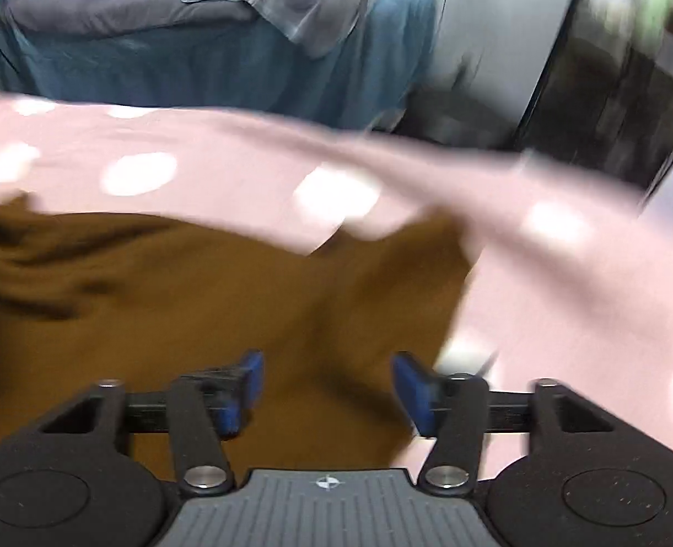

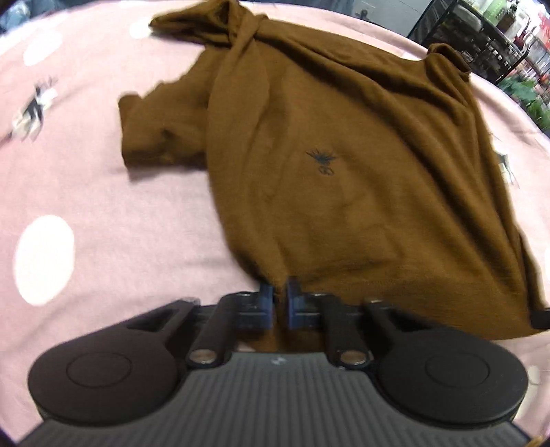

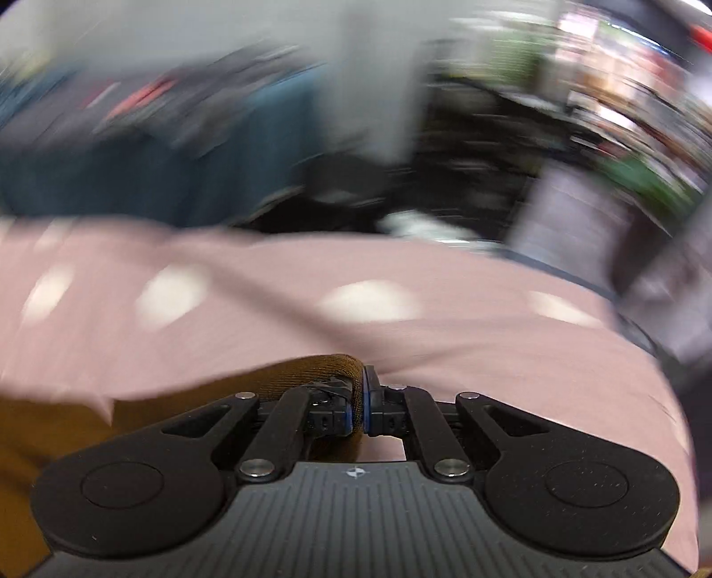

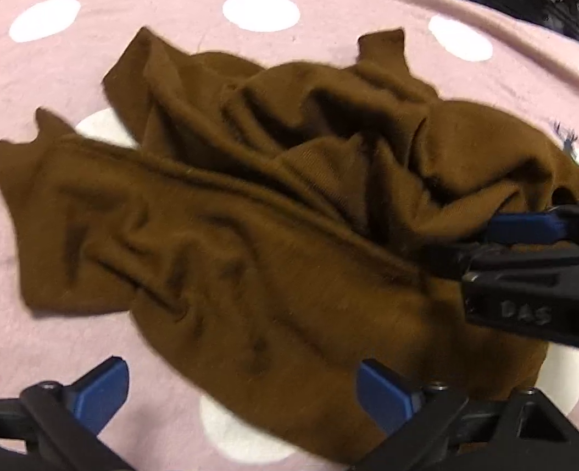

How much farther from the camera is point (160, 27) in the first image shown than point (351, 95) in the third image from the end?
20.7 in
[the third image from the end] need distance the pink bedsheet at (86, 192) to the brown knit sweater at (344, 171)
8.1 in
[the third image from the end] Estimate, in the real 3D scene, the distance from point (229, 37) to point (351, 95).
6.0 in
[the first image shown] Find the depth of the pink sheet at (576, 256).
11.6 in
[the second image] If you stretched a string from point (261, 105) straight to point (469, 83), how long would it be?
15.1 in
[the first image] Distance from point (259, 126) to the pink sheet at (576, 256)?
13.7 in
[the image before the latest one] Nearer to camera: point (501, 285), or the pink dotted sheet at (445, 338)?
the pink dotted sheet at (445, 338)
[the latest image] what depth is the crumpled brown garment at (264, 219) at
8.4 in
